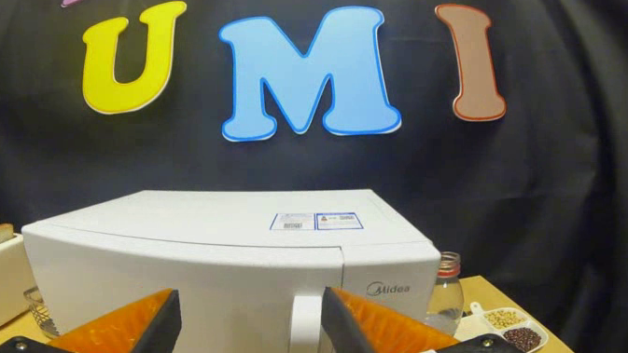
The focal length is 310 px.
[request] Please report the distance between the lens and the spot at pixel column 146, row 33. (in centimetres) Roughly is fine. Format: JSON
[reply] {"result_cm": 57}
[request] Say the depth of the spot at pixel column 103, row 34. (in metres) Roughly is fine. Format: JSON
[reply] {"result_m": 0.57}
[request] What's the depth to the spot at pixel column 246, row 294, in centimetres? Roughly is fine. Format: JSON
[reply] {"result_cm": 19}
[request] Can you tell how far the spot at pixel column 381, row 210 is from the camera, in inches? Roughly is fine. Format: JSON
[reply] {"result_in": 13}
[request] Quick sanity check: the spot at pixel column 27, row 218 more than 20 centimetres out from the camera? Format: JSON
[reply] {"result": true}
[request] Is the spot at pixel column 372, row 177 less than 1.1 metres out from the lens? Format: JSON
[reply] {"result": true}
